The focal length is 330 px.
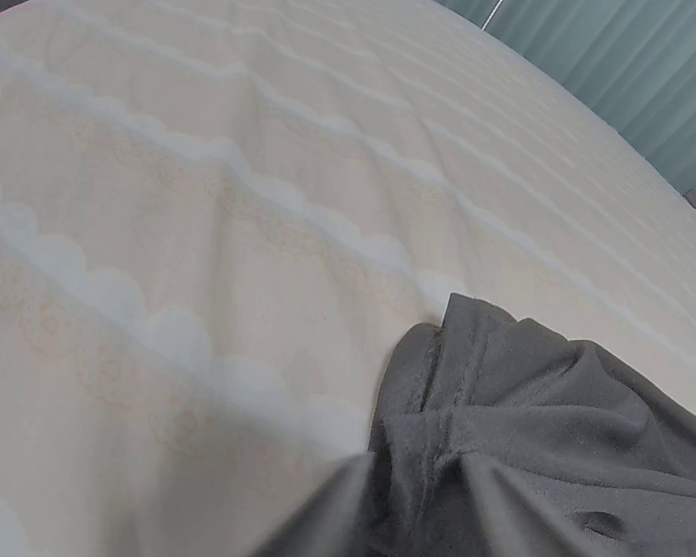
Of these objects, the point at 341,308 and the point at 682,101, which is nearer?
the point at 341,308

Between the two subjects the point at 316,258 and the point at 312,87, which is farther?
the point at 312,87

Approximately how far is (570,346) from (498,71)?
0.582 meters

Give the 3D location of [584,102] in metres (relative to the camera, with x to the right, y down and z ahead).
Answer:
(0.993, -0.803, 1.105)

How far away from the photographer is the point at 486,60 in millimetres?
522

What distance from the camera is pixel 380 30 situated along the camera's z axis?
380 mm

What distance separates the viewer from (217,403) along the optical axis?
3.60 inches

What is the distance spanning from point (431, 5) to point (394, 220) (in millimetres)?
1009

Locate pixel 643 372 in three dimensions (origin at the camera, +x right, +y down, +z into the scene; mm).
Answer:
(202, 65, 165)

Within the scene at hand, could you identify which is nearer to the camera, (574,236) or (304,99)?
(304,99)

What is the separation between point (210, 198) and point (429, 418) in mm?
119

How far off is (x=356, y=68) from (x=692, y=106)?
1.703 metres

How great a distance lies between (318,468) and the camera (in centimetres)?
8.9

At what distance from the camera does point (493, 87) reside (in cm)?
40.9

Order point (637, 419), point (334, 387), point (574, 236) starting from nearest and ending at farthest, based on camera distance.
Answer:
point (334, 387) < point (637, 419) < point (574, 236)

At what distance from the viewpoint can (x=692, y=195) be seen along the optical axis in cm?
107.2

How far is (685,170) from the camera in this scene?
1.054m

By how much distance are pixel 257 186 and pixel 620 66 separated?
1.626 m

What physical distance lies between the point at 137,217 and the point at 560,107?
2.537 ft

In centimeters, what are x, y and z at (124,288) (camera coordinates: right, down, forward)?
(-7.4, 0.3, 10.1)

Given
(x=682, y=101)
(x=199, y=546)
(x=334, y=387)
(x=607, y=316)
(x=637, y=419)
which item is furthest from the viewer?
(x=682, y=101)

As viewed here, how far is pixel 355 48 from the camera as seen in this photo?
29.6cm

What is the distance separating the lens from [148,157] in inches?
5.38
